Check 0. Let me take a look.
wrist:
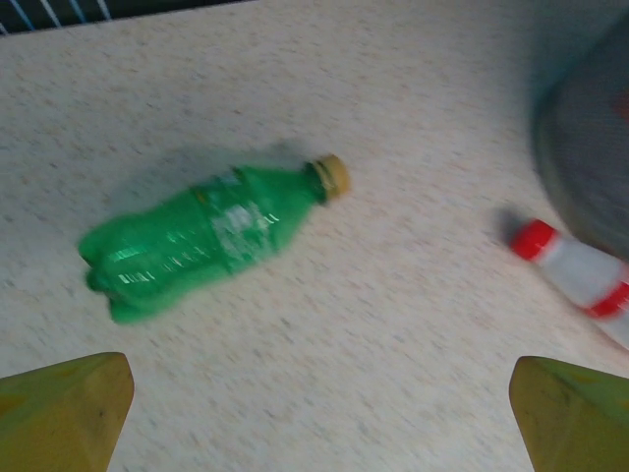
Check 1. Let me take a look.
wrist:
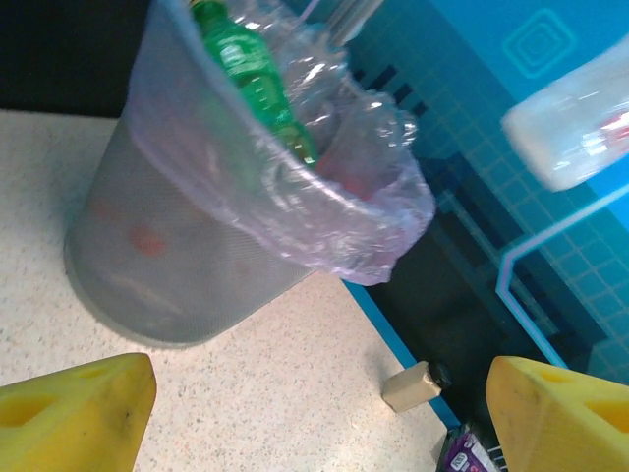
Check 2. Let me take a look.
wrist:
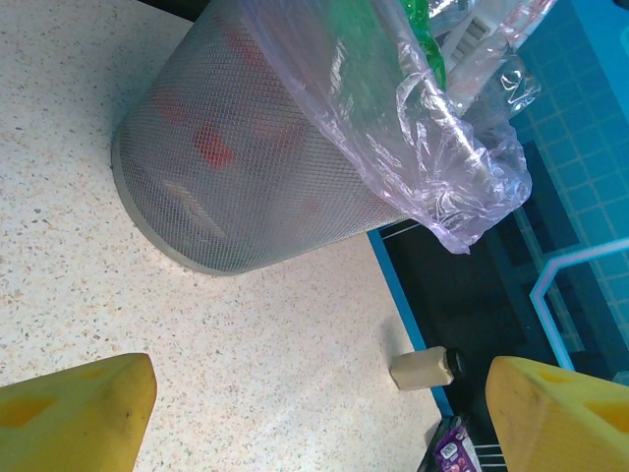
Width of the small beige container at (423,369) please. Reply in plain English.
Measured across, the small beige container at (423,369) comes to 5.4 cm.

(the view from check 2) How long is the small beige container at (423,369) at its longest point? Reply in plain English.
The actual length of the small beige container at (423,369) is close to 11.0 cm.

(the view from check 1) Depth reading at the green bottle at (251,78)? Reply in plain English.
The green bottle at (251,78) appears at a camera distance of 24.3 cm.

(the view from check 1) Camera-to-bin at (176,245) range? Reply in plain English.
The estimated depth of the bin at (176,245) from the camera is 28.9 cm.

